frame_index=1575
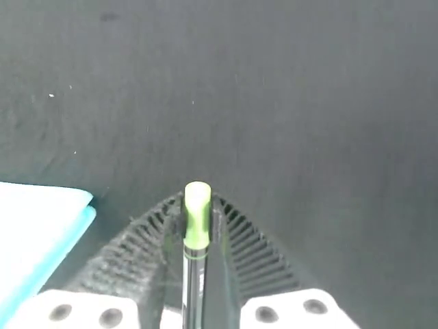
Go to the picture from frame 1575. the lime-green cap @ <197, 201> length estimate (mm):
29
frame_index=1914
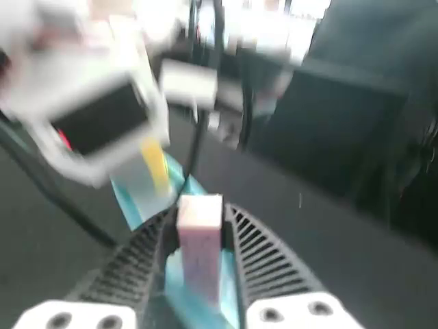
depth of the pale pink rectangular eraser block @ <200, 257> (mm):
129
